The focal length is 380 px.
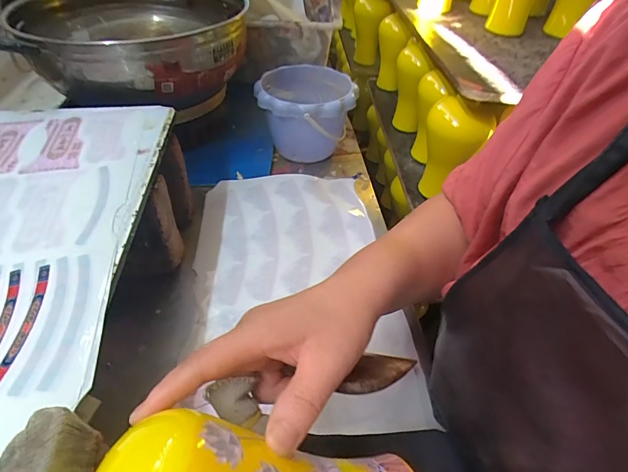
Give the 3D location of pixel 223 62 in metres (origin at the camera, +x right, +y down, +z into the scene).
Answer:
(-0.127, -0.243, 0.529)

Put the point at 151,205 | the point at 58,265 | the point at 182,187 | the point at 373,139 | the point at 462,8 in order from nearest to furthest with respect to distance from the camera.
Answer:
1. the point at 58,265
2. the point at 151,205
3. the point at 182,187
4. the point at 462,8
5. the point at 373,139

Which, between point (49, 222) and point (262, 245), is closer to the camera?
point (49, 222)

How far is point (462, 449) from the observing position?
0.817ft

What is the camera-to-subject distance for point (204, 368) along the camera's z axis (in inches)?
8.38

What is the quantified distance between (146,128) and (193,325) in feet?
0.747

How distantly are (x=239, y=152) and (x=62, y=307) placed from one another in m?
0.432

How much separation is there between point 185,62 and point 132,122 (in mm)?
114

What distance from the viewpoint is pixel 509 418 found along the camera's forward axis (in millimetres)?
224

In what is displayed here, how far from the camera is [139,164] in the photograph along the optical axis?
38.2cm

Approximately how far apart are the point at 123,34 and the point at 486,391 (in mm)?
734

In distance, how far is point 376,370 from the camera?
24.7 cm

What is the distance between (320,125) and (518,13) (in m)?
0.430

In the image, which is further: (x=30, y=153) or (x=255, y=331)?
(x=30, y=153)

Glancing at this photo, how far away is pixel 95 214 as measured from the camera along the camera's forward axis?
12.95 inches

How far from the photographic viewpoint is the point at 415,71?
79.3 cm

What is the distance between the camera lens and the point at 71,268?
0.947ft

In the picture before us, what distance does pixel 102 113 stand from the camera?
45.7 cm

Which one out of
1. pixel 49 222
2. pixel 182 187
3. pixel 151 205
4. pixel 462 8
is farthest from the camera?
pixel 462 8

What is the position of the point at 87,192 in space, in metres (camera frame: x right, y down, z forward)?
(-0.208, -0.040, 0.347)

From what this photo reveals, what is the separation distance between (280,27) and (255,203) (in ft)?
1.355

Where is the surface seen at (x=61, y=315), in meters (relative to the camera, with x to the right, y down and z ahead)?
(-0.173, 0.054, 0.259)

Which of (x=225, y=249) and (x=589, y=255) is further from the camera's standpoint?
(x=225, y=249)
